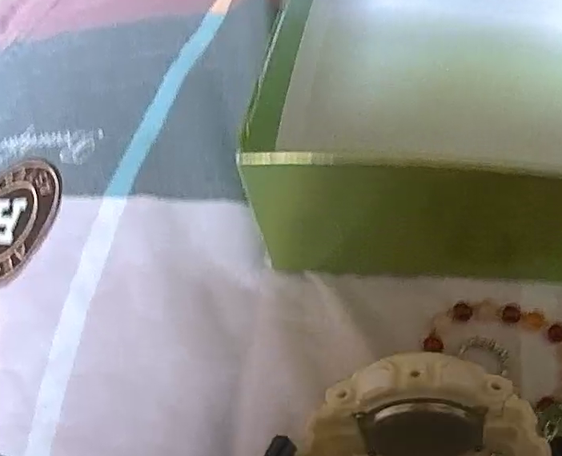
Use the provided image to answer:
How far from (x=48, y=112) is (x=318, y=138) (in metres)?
0.186

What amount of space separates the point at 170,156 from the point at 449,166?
15.8 centimetres

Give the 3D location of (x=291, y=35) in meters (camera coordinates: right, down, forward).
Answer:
(0.000, -0.082, 0.201)

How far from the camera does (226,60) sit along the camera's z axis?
28.5 centimetres

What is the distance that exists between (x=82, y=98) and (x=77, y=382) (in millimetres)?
183

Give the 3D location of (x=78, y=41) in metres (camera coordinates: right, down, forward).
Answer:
(-0.161, -0.145, 0.337)

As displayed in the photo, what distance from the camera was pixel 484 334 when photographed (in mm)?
174

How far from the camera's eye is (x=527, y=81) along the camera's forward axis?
0.246 m

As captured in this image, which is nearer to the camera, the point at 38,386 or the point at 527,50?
the point at 38,386

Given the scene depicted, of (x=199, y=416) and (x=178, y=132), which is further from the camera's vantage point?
(x=178, y=132)

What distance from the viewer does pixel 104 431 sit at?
0.179 m

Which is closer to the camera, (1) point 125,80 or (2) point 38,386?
(2) point 38,386

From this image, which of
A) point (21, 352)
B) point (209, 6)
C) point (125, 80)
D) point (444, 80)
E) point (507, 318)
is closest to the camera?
point (507, 318)

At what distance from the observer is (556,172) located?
4.94 inches

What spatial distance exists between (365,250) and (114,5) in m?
0.315

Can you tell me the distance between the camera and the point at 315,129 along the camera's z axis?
0.242 meters

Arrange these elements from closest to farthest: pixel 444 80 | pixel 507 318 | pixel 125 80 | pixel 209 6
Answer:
pixel 507 318 < pixel 444 80 < pixel 125 80 < pixel 209 6

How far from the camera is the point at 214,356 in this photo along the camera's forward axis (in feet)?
0.615

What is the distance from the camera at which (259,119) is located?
0.528 feet

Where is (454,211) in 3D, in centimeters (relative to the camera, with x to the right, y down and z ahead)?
(5.4, -0.6, 14.9)

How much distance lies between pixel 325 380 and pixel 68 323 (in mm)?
121

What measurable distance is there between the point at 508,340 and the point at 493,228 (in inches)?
1.95

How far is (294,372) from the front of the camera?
0.179 metres
